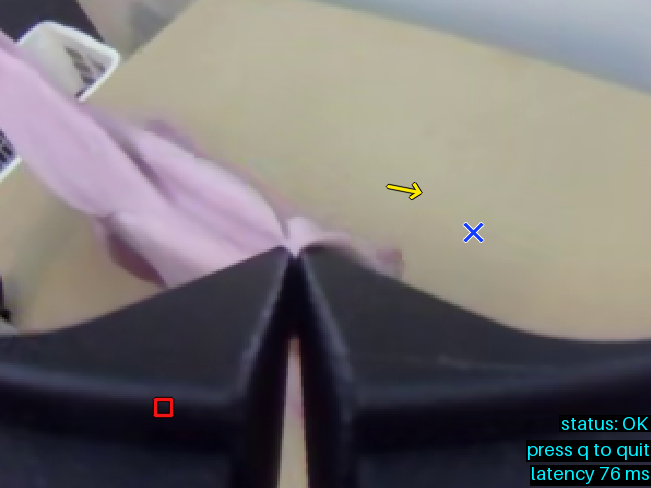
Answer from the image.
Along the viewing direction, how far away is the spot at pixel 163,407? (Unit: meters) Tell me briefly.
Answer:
About 0.040 m.
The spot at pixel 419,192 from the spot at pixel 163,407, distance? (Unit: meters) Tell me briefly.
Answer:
0.551 m or so.
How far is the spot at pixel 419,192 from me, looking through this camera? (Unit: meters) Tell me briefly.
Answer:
Estimated at 0.576 m.
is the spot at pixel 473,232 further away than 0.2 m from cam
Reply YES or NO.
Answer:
YES
